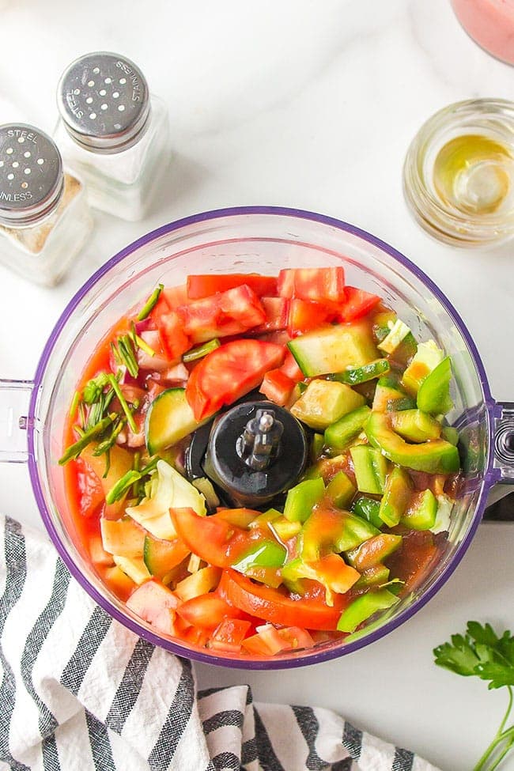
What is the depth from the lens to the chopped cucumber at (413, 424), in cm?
61.3
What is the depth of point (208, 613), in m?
0.629
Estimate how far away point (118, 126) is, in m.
0.673
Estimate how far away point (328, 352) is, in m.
0.633
